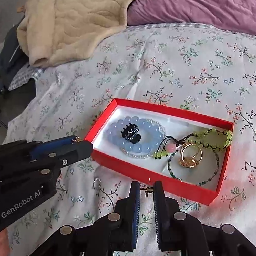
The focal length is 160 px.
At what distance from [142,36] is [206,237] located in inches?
18.98

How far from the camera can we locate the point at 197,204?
16.5 cm

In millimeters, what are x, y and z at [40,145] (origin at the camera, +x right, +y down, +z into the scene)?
(-92, 15, 146)

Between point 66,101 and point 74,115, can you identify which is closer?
point 74,115

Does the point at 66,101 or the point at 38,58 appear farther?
the point at 38,58

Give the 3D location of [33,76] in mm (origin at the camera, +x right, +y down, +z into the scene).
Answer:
(-505, -287, 700)

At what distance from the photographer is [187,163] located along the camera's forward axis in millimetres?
165

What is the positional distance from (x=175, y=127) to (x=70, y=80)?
0.415m

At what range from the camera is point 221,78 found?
0.269 meters

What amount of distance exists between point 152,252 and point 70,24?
833 millimetres

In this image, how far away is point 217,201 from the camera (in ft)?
0.515

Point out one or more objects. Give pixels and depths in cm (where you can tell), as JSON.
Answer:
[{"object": "red box", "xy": [193, 192], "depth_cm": 14.6}, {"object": "silver beaded ring", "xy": [96, 184]}, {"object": "beige blanket", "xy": [75, 17]}, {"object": "small gold earring", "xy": [148, 191]}, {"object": "purple pillow", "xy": [224, 6]}, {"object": "blue bead bracelet", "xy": [150, 141]}]

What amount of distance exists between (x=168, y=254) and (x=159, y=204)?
0.122 metres

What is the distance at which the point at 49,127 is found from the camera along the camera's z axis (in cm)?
35.2

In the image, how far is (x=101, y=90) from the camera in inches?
14.07

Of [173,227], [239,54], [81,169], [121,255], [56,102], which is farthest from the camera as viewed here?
[56,102]

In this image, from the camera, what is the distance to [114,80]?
0.370 metres

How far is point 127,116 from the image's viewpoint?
0.232 m
